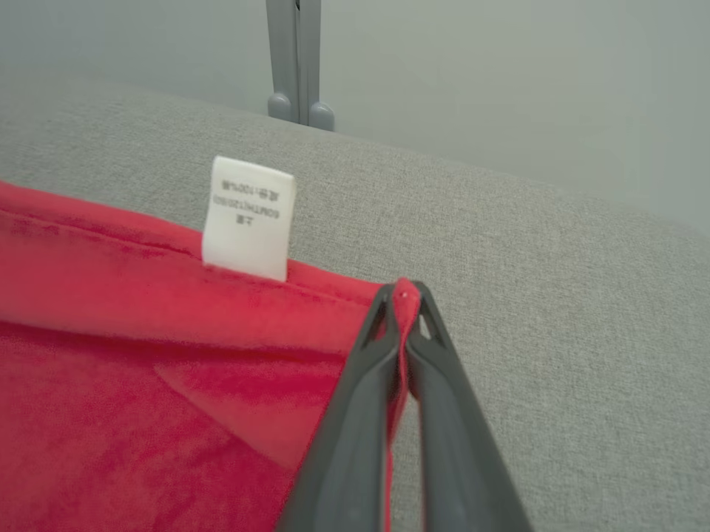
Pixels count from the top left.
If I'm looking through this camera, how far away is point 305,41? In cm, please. It's 52.0cm away.
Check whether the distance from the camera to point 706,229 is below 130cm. yep
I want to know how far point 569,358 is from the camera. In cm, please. Its depth is about 18.8cm.
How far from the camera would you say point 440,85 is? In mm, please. Depth: 509mm.
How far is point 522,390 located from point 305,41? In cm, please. roughly 53.7cm
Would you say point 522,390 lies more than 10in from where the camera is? nope
